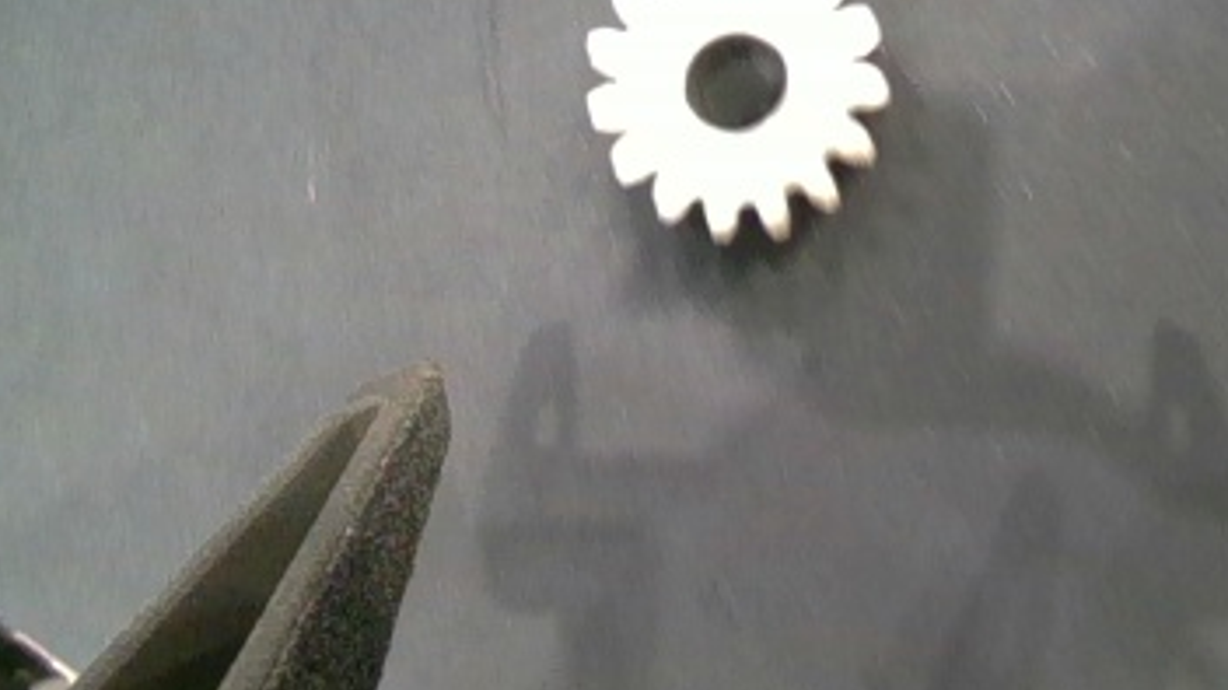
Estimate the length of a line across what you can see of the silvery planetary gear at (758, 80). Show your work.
Physical size ≈ 3.9 cm
Opposite edges: (607, 80), (886, 80)
Size in the image = 886 - 607 = 279 px
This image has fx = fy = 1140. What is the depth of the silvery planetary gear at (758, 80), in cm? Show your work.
Distance = focal length * physical size / size in the image = 1140 * 3.9 / 279 = 15.9 cm
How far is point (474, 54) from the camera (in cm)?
18.3
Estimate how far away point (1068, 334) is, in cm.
18.9
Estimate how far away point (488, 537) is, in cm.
20.4
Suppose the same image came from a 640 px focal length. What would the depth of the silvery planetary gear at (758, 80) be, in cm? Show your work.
Distance = focal length * physical size / size in the image = 640 * 3.9 / 279 = 8.9 cm
